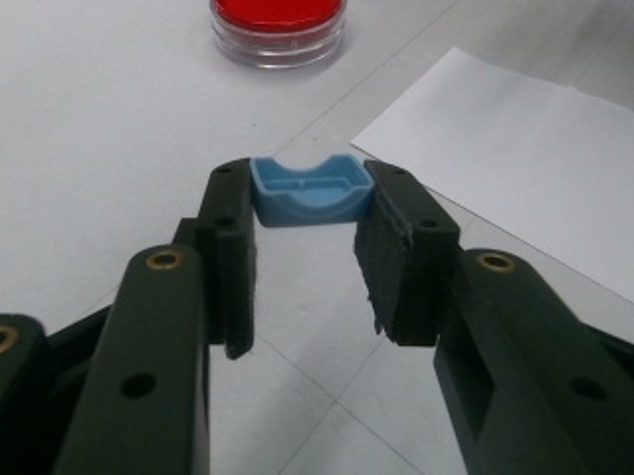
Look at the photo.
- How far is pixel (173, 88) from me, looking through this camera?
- approximately 23.5 cm
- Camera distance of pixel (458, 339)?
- approximately 8.1 cm
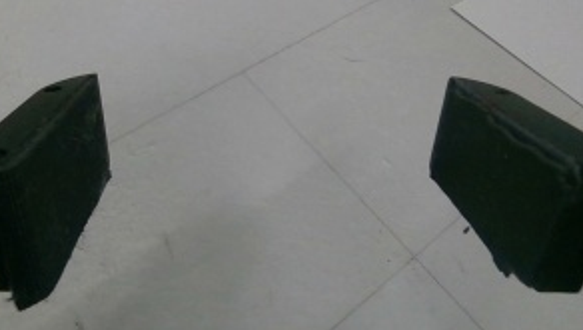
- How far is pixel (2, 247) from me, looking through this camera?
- approximately 6.5 cm
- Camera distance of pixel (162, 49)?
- approximately 17.1 cm
